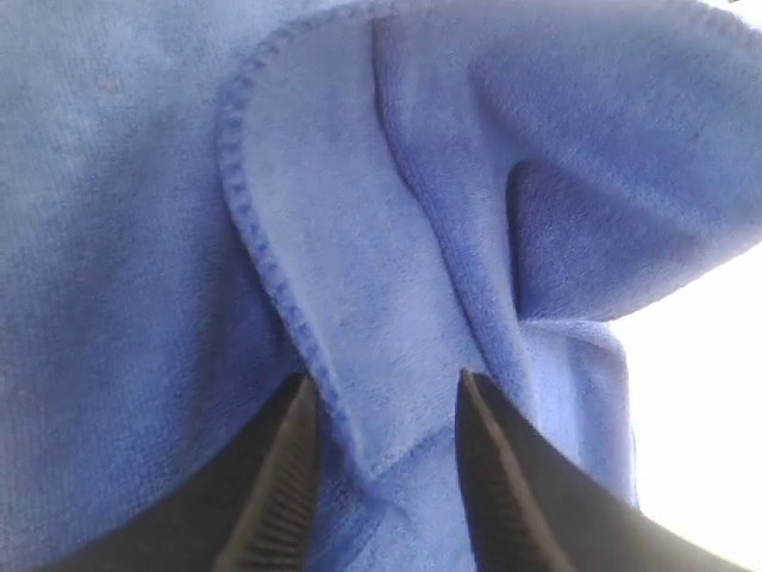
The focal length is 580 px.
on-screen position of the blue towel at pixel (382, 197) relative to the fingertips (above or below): above
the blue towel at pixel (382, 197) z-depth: 169 mm
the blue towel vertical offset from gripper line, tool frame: 29 mm up
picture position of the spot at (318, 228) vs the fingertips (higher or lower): higher
